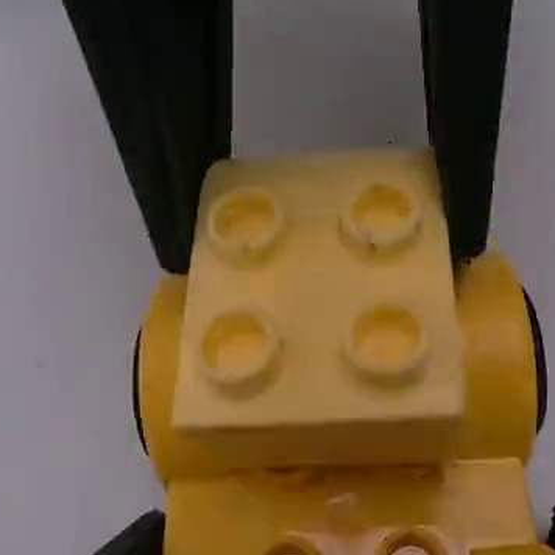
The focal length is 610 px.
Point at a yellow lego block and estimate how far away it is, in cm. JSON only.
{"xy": [320, 314], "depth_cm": 7.2}
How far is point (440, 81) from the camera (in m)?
0.07
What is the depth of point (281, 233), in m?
0.08
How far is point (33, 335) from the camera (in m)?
0.12
